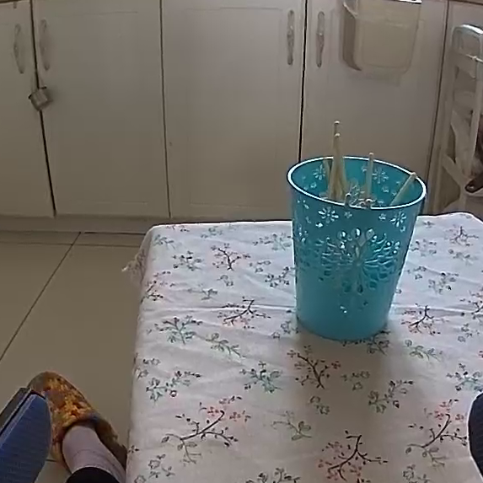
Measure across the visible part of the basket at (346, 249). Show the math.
True span ~ 10.9 cm
Edge pixels: (294, 249), (407, 249)
Span in pixels = 407 - 294 = 113 px
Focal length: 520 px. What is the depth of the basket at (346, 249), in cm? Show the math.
Distance = focal length * true span / span in pixels = 520 * 10.9 / 113 = 50.2 cm
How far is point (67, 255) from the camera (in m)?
1.458
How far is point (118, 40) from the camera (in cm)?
126.0
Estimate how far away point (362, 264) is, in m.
0.474
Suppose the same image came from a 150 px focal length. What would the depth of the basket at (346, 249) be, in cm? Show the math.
Distance = focal length * true span / span in pixels = 150 * 10.9 / 113 = 14.5 cm
